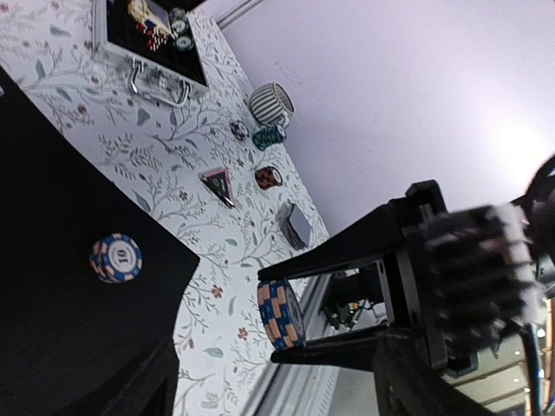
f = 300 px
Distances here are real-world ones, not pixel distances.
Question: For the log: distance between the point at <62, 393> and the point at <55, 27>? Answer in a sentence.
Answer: The distance is about 0.375 m.

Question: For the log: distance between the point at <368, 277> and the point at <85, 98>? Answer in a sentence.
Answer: The distance is about 0.574 m.

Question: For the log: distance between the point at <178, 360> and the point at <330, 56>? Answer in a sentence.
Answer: The distance is about 0.770 m.

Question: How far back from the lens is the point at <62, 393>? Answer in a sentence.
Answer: It's 0.140 m away.

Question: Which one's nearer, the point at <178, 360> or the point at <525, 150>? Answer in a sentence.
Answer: It looks like the point at <178, 360> is nearer.

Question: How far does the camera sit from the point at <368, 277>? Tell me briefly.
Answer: Maybe 0.578 m.

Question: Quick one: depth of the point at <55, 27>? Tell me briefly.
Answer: Depth: 0.240 m.

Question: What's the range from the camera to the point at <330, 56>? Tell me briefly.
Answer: Roughly 0.698 m.

